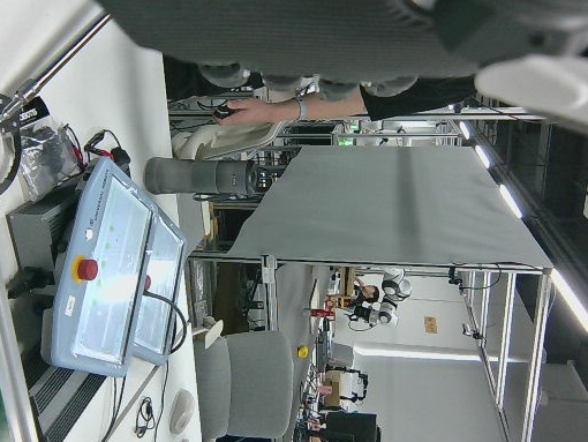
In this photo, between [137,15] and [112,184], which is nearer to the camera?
[137,15]

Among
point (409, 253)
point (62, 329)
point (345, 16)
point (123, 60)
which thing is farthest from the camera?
point (409, 253)

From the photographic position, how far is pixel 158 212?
100.2 cm

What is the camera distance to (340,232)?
2235 millimetres

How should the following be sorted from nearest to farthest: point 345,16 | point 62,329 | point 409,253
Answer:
1. point 345,16
2. point 62,329
3. point 409,253

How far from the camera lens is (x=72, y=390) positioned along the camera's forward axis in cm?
80.5

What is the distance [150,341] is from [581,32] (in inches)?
40.91

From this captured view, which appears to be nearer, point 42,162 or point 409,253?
point 42,162

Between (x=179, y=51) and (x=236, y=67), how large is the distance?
0.044 meters

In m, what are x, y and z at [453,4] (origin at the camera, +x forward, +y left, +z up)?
(0.079, -0.024, 0.032)

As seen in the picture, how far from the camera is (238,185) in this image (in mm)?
1141

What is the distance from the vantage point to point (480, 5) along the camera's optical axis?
0.251 ft

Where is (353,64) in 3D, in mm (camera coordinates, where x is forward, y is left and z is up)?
(100, -11, 30)

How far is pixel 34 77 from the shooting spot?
71.6cm

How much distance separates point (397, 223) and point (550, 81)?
90.08 inches

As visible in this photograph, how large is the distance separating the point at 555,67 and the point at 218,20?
58 millimetres

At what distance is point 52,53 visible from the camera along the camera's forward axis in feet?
2.588

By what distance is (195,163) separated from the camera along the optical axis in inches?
45.63

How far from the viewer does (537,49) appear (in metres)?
0.083

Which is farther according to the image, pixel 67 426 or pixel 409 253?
pixel 409 253

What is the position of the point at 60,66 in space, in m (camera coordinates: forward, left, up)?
(0.750, 0.334, 0.221)

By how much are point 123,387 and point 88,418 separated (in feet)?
0.398

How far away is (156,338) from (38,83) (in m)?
0.550
